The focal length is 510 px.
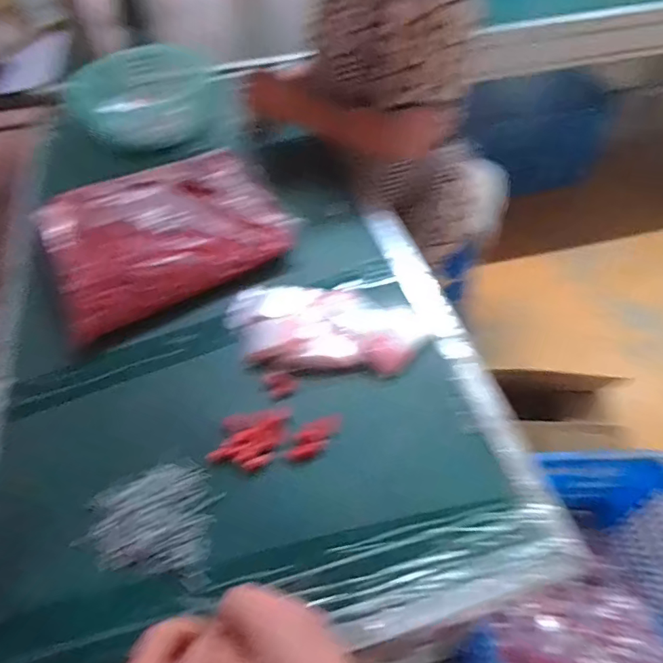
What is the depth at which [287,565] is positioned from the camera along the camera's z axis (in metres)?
0.499

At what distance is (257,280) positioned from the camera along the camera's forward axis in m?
0.759

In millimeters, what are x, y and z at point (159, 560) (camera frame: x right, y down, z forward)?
(-169, 226, 499)

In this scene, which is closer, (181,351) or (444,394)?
(444,394)

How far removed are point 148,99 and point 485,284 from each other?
1.267m

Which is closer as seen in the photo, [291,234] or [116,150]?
[291,234]

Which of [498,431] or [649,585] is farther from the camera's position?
[649,585]

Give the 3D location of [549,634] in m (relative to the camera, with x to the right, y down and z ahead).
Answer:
(0.425, 0.591, 0.987)

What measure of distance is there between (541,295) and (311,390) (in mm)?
1509

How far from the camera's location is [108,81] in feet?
3.478

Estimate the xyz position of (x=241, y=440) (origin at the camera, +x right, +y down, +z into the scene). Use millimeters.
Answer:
(-101, 123, 571)

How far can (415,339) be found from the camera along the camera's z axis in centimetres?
65.3

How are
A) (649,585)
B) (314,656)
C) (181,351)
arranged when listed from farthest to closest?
(649,585), (181,351), (314,656)

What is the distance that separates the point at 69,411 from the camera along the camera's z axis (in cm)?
63.4

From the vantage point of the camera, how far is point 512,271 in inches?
73.49

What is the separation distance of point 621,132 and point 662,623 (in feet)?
5.585

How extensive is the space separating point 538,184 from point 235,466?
192.2 centimetres

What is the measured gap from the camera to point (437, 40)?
802mm

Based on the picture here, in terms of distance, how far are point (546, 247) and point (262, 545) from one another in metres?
2.040

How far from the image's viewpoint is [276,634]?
0.345 metres

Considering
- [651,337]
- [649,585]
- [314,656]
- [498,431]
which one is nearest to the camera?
[314,656]

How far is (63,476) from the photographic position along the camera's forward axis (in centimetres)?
62.4

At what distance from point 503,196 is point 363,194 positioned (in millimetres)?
558
